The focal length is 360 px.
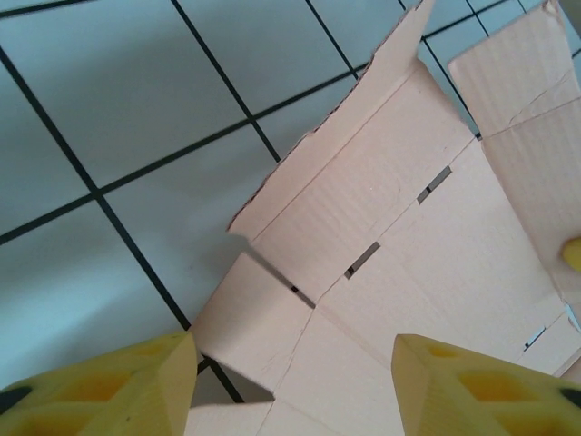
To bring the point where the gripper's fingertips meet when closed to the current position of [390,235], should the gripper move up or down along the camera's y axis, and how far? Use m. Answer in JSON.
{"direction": "up", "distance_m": 0.027}

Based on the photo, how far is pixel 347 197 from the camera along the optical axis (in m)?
0.143

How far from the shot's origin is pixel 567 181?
0.159 meters

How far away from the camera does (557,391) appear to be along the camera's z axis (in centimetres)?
6.4

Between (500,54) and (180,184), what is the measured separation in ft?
0.513

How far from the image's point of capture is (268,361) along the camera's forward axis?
14.5 centimetres

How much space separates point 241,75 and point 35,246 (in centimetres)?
15.0

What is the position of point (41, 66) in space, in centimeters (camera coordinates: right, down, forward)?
(-12.5, -7.7, 17.9)

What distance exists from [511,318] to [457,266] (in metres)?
0.064

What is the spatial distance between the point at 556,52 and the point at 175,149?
17.4 centimetres

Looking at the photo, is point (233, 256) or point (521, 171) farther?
point (233, 256)

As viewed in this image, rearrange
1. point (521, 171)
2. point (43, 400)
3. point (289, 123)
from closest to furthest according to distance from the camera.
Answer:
point (43, 400) < point (521, 171) < point (289, 123)

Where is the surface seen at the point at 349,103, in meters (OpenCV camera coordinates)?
(0.021, -0.041, 0.124)

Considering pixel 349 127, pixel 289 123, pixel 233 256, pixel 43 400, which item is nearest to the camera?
pixel 43 400

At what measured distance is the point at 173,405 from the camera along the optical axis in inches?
3.08

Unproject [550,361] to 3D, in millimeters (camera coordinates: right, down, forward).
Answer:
(173, 94, 235)

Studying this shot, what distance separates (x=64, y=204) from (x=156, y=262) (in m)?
0.051

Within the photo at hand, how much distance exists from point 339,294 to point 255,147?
0.359 ft

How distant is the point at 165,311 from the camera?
0.584 ft

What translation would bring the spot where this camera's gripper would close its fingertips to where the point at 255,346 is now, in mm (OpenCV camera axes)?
(-14, 15, 46)

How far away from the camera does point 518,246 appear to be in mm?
187

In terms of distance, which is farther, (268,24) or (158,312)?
(268,24)

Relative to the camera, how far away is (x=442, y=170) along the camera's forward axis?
154 millimetres

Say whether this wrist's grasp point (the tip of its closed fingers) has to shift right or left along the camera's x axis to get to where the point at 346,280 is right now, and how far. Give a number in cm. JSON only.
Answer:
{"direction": "right", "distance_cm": 2.3}

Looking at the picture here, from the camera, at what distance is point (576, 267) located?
187mm

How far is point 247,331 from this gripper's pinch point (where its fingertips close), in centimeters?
4.6
